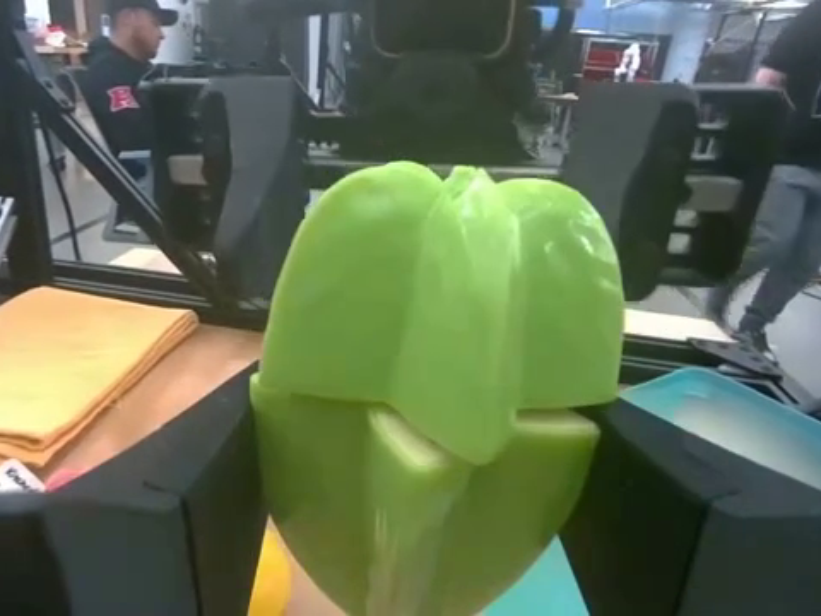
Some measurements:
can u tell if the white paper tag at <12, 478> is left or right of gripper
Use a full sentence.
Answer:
To grasp the white paper tag at <12, 478>, the jaws have to slide left.
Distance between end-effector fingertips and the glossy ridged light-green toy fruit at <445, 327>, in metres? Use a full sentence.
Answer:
The straight-line distance between the gripper tips and the glossy ridged light-green toy fruit at <445, 327> is 0.04 metres.
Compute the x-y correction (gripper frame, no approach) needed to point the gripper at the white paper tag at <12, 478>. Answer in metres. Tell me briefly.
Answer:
Shift 0.21 metres left and 0.16 metres down.
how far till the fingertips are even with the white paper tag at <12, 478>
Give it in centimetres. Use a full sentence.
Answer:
The remaining forward travel before the fingers are even with the white paper tag at <12, 478> is 18 centimetres.
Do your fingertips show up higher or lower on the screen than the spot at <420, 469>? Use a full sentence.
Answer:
In the picture, the fingertips appear higher than the spot at <420, 469>.
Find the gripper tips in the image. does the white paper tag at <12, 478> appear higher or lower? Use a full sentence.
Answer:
In the image, the white paper tag at <12, 478> appears lower than the gripper tips.
